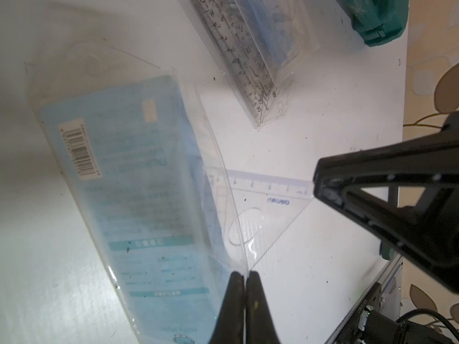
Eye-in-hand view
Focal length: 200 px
Any idea how wide the barcode is?
Answer: 1.4 centimetres
what's the real distance the barcode @ (71, 129) to the ruler @ (212, 1)
Answer: 14.0 centimetres
What is the distance between the camera and the ruler @ (212, 1)?
Answer: 16.7 centimetres
Estimate depth: the barcode.
Answer: 11.5 centimetres
